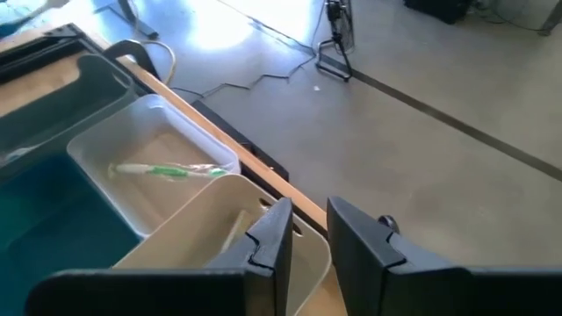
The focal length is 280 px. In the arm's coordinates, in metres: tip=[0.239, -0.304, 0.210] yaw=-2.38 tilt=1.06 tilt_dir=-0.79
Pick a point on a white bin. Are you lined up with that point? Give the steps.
White bin: at (182, 246)
Spot straight below the gripper: (308, 304)
Gap right in the picture ≈ -0.125 m
Gap up in the picture ≈ 0.061 m
Picture right, in the arm's axes = (cos(yaw), sin(yaw)) = (cos(-2.38), sin(-2.38)) = (-0.724, -0.690)
Picture up, in the arm's axes = (-sin(yaw), cos(yaw)) = (0.690, -0.724)
Move = gap right * picture right + gap up * picture up = -0.125 * (-0.724, -0.690) + 0.061 * (0.690, -0.724) = (0.133, 0.042) m
Goal = tip + move = (0.239, -0.304) + (0.133, 0.042) = (0.372, -0.262) m
Length of the move = sqrt(0.133^2 + 0.042^2) = 0.139 m
Lined up (within 0.02 m)? 0.139 >= 0.02, so no
